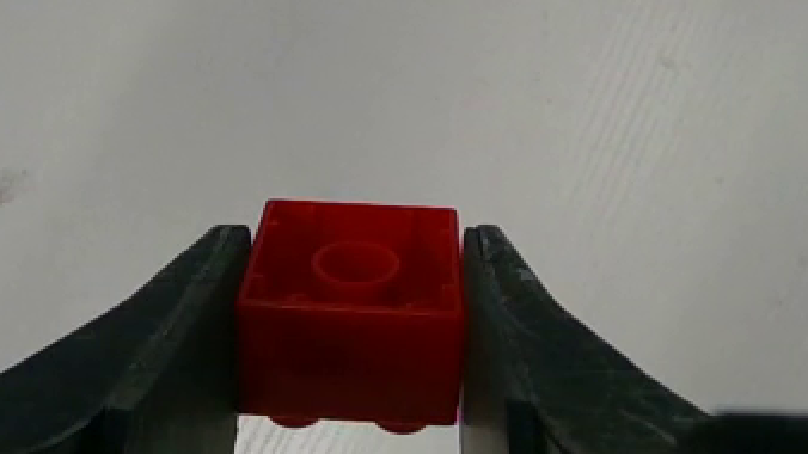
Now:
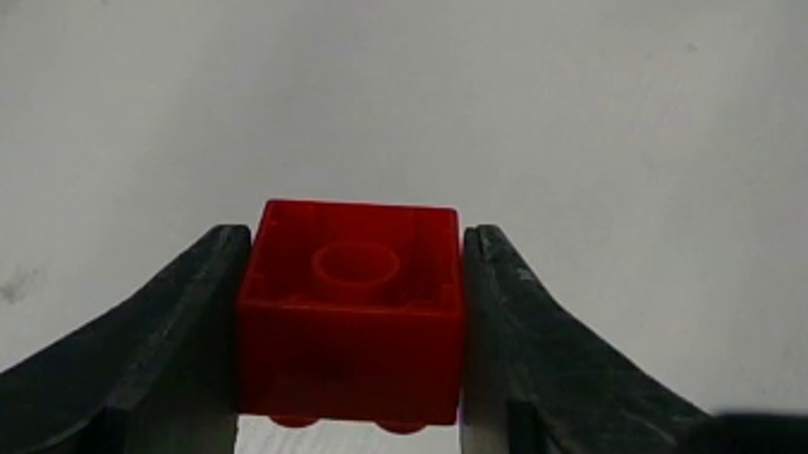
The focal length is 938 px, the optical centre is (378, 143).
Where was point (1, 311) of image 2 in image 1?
out of view
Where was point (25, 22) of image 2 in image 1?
out of view
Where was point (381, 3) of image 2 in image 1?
out of view
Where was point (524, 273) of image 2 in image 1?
on the gripper
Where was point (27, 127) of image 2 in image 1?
[22, 15]
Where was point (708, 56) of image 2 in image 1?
out of view
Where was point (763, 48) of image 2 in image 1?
out of view
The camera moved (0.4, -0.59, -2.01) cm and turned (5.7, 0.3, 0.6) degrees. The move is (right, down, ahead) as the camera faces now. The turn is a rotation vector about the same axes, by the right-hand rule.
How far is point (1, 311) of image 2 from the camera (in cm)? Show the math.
Match in image 1: out of view, so can't triangulate
Depth ≈ 39.7 cm
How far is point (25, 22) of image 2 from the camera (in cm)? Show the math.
Match in image 1: out of view, so can't triangulate
Depth ≈ 45.0 cm
